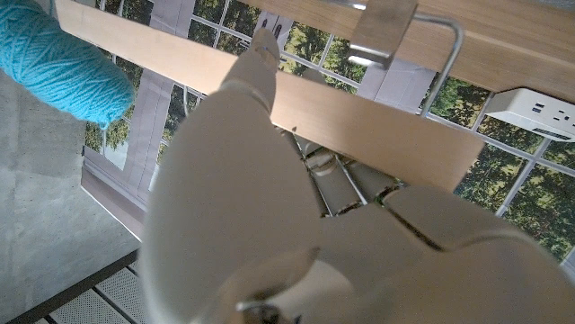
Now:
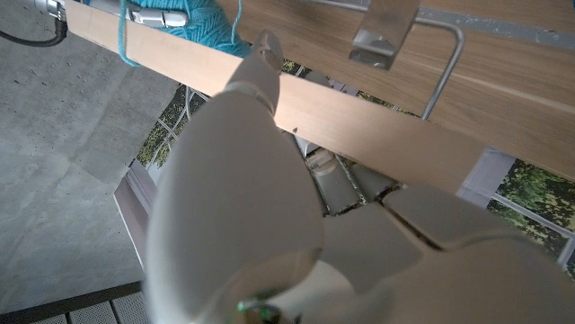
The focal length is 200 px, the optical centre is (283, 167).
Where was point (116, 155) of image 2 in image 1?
[61, 147]
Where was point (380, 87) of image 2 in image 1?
[312, 17]
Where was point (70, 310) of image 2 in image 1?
[94, 284]
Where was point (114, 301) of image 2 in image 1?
[130, 265]
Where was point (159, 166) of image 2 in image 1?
[114, 148]
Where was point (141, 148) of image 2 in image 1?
[86, 134]
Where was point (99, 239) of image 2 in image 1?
[89, 226]
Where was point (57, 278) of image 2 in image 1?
[67, 267]
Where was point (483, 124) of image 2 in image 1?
[406, 46]
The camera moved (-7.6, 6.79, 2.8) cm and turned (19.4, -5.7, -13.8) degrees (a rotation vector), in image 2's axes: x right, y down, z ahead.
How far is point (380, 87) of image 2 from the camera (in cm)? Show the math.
Match in image 1: (312, 17)
Lens distortion: small, but non-square pixels can throw off triangulation
Depth by eye: about 52.6 cm
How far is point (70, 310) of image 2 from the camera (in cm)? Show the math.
Match in image 1: (94, 284)
Lens distortion: small, but non-square pixels can throw off triangulation
Depth by eye: about 109.2 cm
